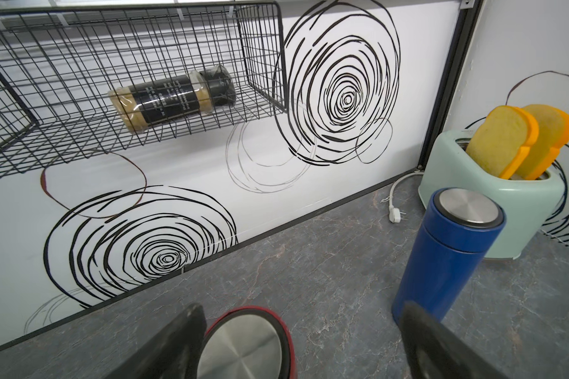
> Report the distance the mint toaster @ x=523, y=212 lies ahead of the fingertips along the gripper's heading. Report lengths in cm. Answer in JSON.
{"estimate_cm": 21.7}
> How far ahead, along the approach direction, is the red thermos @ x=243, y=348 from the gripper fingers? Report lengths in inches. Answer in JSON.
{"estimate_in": 0.5}
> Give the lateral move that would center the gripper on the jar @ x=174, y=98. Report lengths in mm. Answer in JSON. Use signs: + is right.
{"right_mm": -121}
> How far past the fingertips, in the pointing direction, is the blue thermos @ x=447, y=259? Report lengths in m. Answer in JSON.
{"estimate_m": 0.105}
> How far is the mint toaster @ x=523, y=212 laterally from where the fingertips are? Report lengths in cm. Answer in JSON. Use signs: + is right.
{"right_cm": 34.5}
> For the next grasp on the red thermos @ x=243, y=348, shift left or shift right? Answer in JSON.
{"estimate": "left"}
